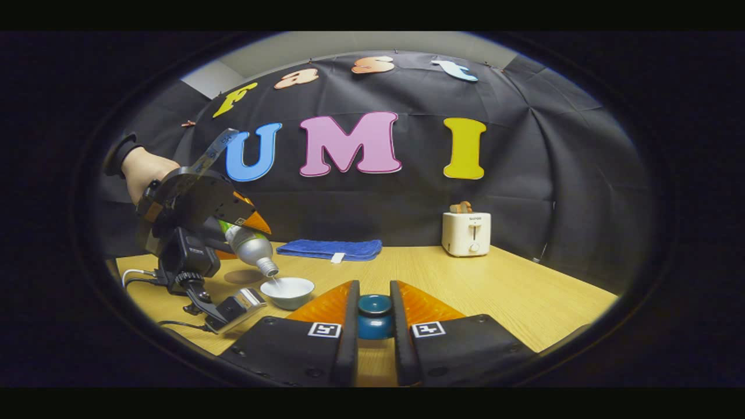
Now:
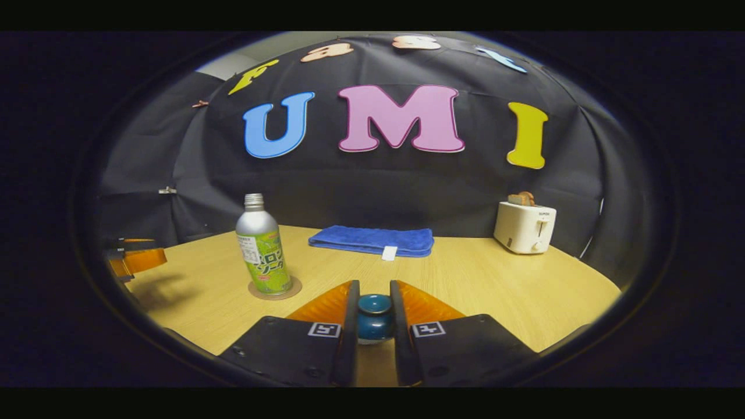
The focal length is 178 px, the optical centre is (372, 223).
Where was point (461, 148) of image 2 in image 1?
[398, 168]
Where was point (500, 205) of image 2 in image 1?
[443, 215]
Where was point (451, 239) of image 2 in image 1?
[400, 248]
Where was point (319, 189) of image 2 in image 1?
[285, 209]
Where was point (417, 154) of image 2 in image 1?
[362, 176]
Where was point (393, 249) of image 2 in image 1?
[341, 255]
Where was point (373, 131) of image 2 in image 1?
[326, 158]
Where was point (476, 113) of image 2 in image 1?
[416, 132]
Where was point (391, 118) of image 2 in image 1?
[340, 146]
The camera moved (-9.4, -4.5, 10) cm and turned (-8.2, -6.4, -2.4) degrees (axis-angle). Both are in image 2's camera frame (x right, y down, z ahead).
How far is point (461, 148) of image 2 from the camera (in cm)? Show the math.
Same point in image 1: (398, 168)
Lens distortion: too large to triangulate
Depth by eye ≈ 43.0 cm
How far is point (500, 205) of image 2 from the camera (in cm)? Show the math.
Same point in image 1: (443, 215)
Lens distortion: too large to triangulate
Depth by eye ≈ 46.5 cm
